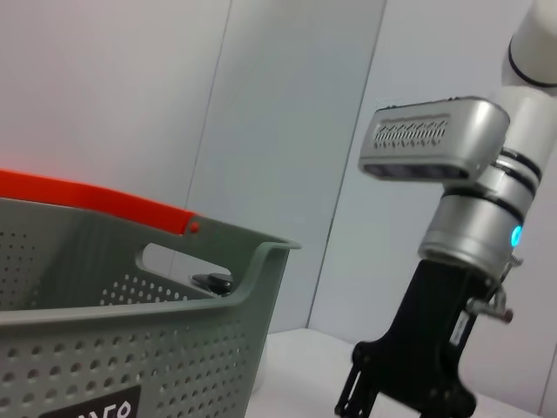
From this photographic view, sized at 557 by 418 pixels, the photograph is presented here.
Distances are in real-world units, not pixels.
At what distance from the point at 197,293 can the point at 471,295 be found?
0.223m

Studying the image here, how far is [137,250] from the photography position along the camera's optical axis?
19.49 inches

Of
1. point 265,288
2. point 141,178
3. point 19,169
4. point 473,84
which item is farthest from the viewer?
point 473,84

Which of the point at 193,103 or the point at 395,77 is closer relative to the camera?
the point at 193,103

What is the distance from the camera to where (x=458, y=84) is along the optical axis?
87.6cm

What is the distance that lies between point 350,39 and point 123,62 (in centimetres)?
46.1

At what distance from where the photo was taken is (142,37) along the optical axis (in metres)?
0.542

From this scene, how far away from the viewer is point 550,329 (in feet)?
2.611

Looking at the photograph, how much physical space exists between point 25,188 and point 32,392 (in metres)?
0.284

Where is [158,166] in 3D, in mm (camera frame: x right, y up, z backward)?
(-128, 52, -596)

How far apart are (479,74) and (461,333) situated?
619 millimetres

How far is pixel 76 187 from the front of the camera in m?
0.500

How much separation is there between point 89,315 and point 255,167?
1.727ft

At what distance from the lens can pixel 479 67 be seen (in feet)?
2.830

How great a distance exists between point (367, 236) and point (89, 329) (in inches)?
29.07

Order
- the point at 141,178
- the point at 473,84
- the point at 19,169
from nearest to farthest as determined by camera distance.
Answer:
the point at 19,169 < the point at 141,178 < the point at 473,84

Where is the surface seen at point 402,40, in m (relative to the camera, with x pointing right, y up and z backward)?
(0.224, 0.298, -0.924)

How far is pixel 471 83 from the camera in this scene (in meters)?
0.867

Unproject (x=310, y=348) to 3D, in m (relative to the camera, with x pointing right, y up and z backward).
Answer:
(0.059, -0.217, -0.846)

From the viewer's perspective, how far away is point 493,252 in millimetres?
363

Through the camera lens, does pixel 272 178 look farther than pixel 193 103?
Yes

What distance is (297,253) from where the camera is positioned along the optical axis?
88.8cm
